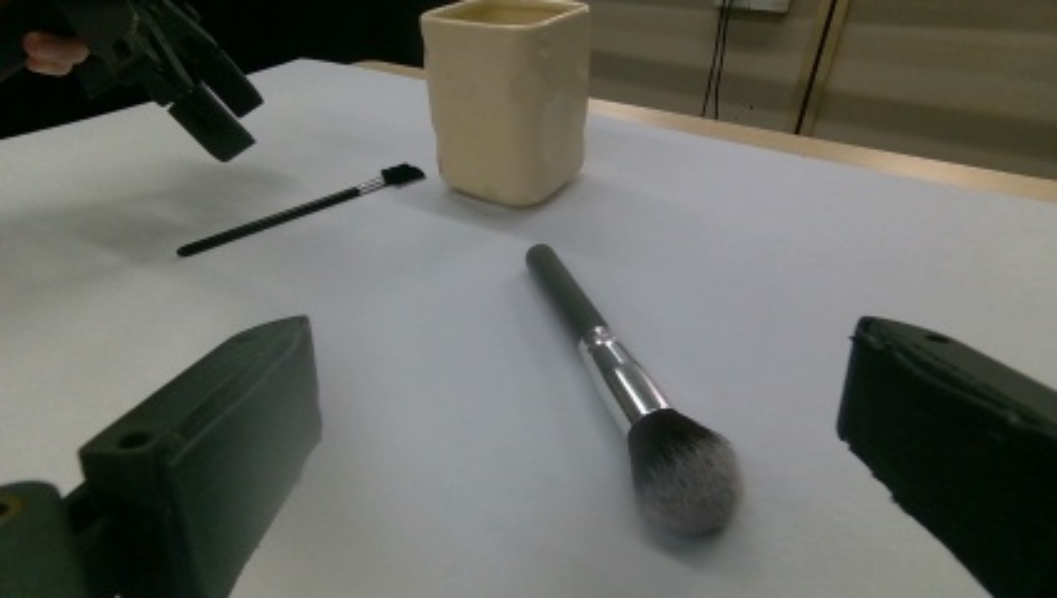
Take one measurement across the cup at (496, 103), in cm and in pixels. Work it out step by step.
True size ≈ 9.6 cm
Endpoints: (430, 103), (587, 103)
Apparent size = 587 − 430 = 157 px
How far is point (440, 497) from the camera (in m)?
0.185
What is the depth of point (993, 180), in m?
0.414
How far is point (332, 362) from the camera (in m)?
0.239
